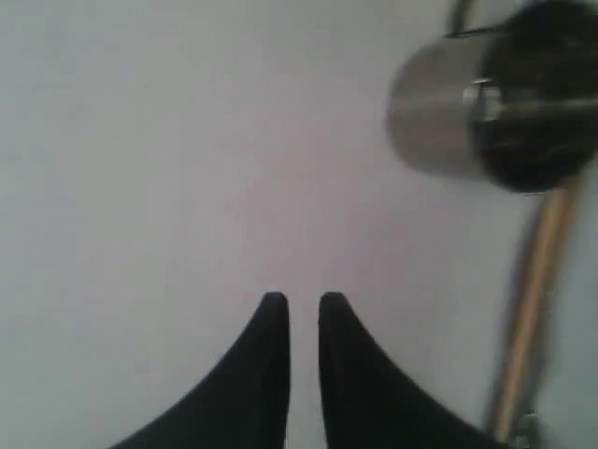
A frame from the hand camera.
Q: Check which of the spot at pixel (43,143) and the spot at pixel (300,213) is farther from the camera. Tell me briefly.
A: The spot at pixel (300,213), by depth.
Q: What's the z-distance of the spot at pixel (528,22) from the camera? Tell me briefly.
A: I'd estimate 0.208 meters.
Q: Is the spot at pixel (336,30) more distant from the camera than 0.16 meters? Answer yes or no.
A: yes
